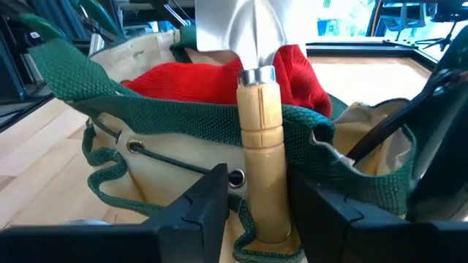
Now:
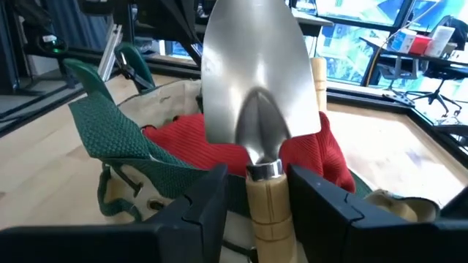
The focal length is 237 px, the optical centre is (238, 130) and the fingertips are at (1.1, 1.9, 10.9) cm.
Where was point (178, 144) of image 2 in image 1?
[152, 91]
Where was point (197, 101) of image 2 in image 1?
[172, 52]
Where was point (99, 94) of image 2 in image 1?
[59, 40]
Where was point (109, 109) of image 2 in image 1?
[70, 51]
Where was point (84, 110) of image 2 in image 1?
[45, 54]
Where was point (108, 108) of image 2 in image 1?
[69, 50]
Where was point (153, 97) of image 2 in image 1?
[123, 51]
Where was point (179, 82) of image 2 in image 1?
[150, 35]
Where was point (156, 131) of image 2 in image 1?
[131, 83]
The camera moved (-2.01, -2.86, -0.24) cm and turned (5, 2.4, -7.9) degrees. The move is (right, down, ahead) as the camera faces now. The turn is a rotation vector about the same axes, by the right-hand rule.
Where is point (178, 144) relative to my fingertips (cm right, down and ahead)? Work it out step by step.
Match in image 1: (152, 91)
Lens distortion: small
Without the rotation = (152, 91) rotated by (-5, -2.4, 7.9) degrees = (147, 99)
Shift in y = 99 - 144 = -45 px
Pixels from centre = 99 - 130 = -31 px
Depth = (focal length * move down - pixels from centre * move ahead) / shift = (237 * (-2.86) - (-31) * (-0.24)) / (-45) = (-677.82 - 7.44) / (-45) = -685.26 / (-45) = 15.2 cm
Right of the camera = (x - centre x) * depth / focal length = (178 - 238) * 15.2 / 237 = -3.8 cm
Down from the camera = (y - centre y) * depth / focal length = (144 - 130) * 15.2 / 237 = 0.9 cm
Offset = (right, down, depth) - fingertips = (-3.8, 0.9, 15.2) - (1.1, 1.9, 10.9) = (-4.9, -1.0, 4.3) cm
Between the fingers? no
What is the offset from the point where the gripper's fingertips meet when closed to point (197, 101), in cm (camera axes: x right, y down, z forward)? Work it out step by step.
Match in image 1: (172, 52)
Lens distortion: small
Without the rotation = (172, 52) rotated by (-5, -2.4, 7.9) degrees = (173, 65)
Shift in y = 65 - 101 = -36 px
Pixels from centre = 65 - 130 = -65 px
Depth = (focal length * move down - pixels from centre * move ahead) / shift = (237 * (-2.86) - (-65) * (-0.24)) / (-36) = (-677.82 - 15.6) / (-36) = -693.42 / (-36) = 19.3 cm
Right of the camera = (x - centre x) * depth / focal length = (197 - 238) * 19.3 / 237 = -3.3 cm
Down from the camera = (y - centre y) * depth / focal length = (101 - 130) * 19.3 / 237 = -2.4 cm
Offset = (right, down, depth) - fingertips = (-3.3, -2.4, 19.3) - (1.1, 1.9, 10.9) = (-4.4, -4.3, 8.4) cm
Between the fingers? no
